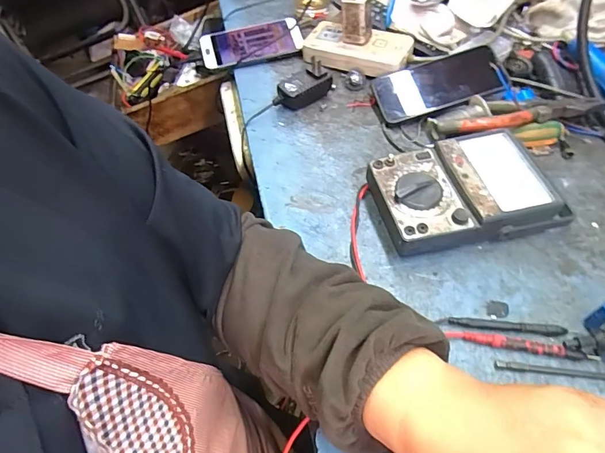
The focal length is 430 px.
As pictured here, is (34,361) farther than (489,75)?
No

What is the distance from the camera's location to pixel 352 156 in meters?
0.52

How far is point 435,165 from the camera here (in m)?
0.46

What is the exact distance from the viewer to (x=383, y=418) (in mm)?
256

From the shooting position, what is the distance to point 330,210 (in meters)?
0.47

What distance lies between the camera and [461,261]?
1.413 ft

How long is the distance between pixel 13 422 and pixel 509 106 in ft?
1.86

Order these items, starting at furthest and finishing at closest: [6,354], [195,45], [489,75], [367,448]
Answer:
1. [195,45]
2. [489,75]
3. [367,448]
4. [6,354]

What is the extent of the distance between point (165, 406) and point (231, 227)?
145 millimetres

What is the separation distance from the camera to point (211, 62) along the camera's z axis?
25.42 inches

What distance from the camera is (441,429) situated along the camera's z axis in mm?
232

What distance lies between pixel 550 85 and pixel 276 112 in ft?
1.15

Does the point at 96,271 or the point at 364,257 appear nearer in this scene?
the point at 96,271

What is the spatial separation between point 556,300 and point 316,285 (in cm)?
24.9

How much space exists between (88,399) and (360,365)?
0.490 feet

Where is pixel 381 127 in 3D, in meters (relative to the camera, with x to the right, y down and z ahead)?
(0.103, -0.129, 0.556)

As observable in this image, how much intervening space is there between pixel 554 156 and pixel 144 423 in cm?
51.9

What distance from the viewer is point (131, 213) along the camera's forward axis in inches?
10.23

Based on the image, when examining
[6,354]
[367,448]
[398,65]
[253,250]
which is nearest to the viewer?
[6,354]

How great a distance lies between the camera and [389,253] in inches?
17.29

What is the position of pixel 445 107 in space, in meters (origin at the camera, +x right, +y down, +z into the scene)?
(0.182, -0.152, 0.542)

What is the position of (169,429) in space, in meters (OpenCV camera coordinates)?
(-0.081, 0.124, 0.261)
